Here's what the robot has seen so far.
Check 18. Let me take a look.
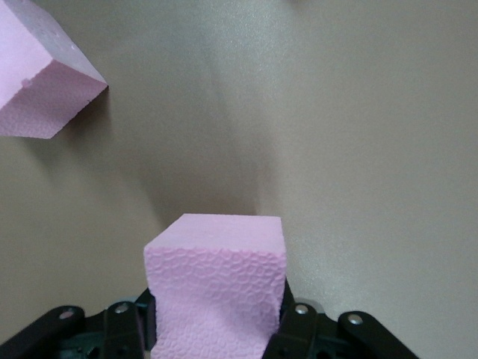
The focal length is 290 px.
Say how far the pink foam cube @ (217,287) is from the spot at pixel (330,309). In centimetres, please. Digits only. 13.8
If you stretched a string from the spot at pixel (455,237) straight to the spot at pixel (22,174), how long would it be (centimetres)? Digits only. 32.3
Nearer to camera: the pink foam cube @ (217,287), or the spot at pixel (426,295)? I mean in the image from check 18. pink foam cube @ (217,287)
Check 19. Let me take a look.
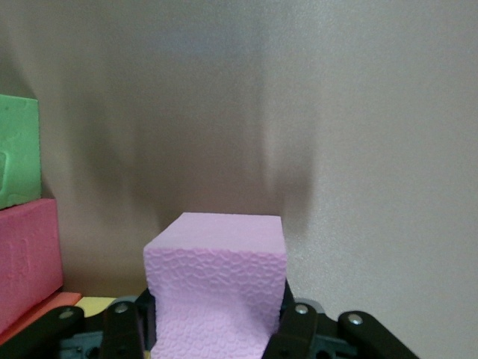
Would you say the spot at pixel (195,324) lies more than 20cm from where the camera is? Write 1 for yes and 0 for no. 0
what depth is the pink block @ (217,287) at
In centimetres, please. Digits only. 11.6
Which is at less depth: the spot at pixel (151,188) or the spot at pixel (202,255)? spot at pixel (202,255)
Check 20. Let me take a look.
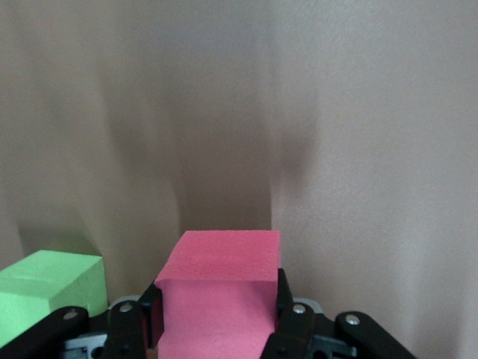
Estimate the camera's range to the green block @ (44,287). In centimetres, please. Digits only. 20.0
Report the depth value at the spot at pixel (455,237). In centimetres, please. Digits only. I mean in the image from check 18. 20.9
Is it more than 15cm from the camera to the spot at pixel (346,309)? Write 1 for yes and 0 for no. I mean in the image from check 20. 1
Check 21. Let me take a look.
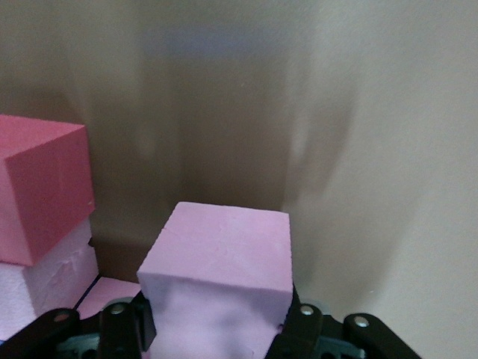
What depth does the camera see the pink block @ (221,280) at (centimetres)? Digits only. 11.4
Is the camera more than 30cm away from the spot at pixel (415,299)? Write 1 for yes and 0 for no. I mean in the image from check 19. 0
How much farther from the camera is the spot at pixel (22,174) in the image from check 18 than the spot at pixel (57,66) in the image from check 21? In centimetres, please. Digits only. 5.5
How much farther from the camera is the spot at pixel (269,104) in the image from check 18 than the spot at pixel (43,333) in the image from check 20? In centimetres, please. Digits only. 10.5
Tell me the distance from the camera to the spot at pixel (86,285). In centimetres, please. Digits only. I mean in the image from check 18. 22.3
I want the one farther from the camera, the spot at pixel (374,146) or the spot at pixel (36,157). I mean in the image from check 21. spot at pixel (374,146)
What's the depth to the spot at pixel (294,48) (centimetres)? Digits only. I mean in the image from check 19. 15.6
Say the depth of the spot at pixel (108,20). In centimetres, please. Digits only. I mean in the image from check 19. 15.8
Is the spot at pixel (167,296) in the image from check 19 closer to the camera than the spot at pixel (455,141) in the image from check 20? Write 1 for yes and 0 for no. 1
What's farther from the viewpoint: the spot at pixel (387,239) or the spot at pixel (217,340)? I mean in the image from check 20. spot at pixel (387,239)
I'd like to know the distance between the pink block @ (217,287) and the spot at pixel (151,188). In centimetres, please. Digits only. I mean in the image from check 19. 8.3
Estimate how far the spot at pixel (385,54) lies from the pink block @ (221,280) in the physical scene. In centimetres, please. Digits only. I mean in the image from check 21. 13.3
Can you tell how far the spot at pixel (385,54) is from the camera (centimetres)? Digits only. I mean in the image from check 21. 14.3
